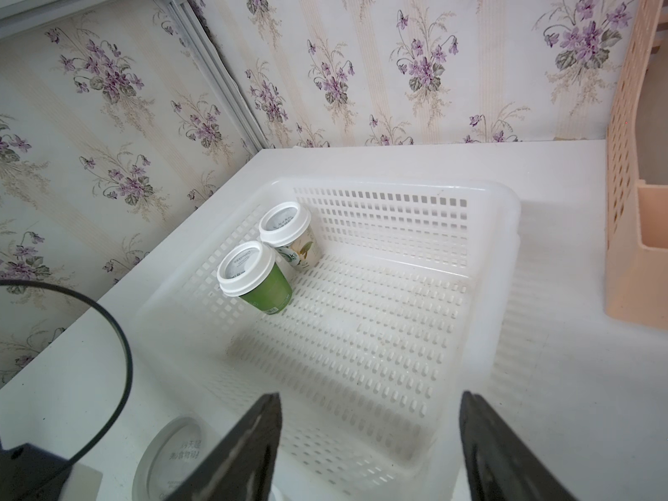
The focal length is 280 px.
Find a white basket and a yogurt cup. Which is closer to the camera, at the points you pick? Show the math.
White basket: at (380, 341), depth ≈ 31.1 cm
Yogurt cup: at (285, 232), depth ≈ 36.8 cm
Comparison: 31.1 < 36.8
Closer to the camera: white basket
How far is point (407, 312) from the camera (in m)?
0.324
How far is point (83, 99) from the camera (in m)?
0.544
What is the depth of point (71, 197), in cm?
55.1
